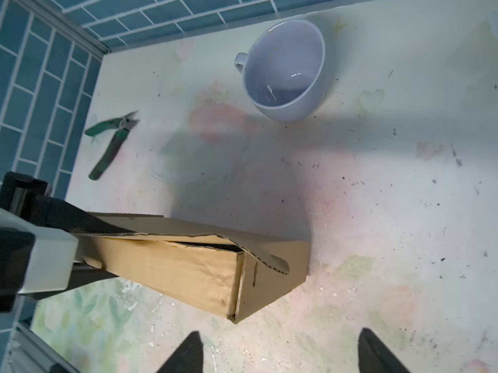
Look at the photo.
Q1. Give the horizontal offset in the image from the fingertips to the box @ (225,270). Give it in cm. No need to be exact. Say it as you would aloud.
A1. four centimetres to the left

Q2. To get the cup @ (281,66) straight ahead of the gripper, up or down in its camera view?
A2. up

Q3. What advance is still needed to bring the fingertips level with the cup @ (281,66) (cm)? No need to be exact. Say it as you would aloud.
A3. thirty-five centimetres

Q4. The box — how far ahead of the fingertips along the approach axis (cm)? No need to be exact. Say it as you would aloud.
A4. six centimetres

